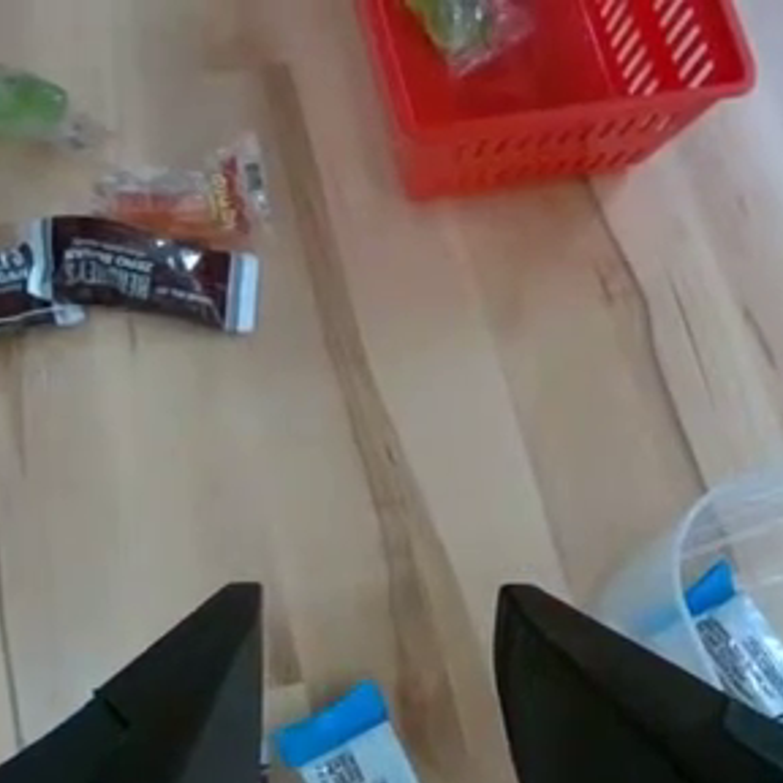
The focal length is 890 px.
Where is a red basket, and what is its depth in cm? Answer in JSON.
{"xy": [623, 66], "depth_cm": 31.6}
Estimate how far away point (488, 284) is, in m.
0.31
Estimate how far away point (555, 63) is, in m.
0.33
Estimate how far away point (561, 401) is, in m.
0.30
